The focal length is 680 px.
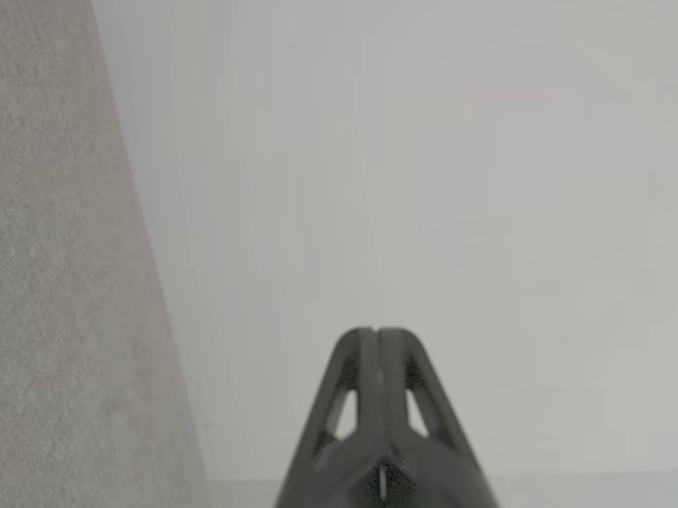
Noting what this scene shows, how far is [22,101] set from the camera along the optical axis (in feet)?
0.923

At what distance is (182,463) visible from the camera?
1.580 ft

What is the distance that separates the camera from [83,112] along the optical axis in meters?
0.340

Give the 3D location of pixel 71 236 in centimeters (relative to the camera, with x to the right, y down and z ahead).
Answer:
(-12.2, -0.8, 31.9)

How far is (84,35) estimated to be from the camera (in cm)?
34.8

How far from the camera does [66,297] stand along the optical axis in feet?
1.029

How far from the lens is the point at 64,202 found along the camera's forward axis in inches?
12.38

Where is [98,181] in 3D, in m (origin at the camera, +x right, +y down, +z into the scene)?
(-0.122, -0.037, 0.354)

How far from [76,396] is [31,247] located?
3.00 inches

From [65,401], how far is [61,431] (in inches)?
0.51

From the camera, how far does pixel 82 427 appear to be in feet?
1.056

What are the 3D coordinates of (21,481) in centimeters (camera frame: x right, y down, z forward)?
(-12.3, 8.8, 27.0)

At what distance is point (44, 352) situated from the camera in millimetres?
291

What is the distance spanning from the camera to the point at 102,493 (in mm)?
341
